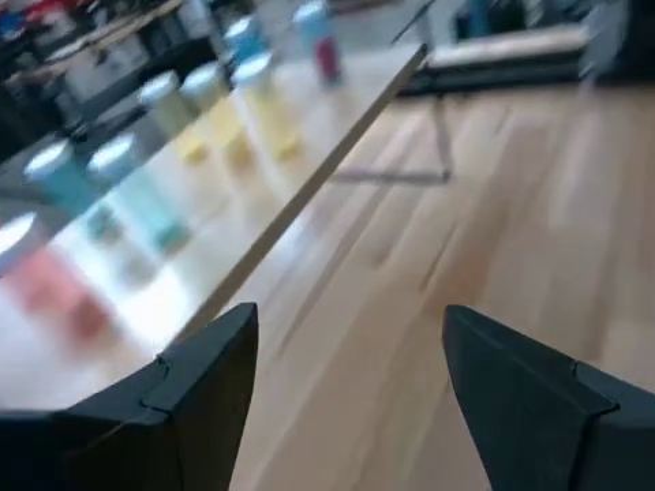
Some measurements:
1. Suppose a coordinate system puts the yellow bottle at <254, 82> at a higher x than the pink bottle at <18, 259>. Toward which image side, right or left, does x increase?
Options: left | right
right
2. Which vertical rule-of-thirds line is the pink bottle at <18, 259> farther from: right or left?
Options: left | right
right
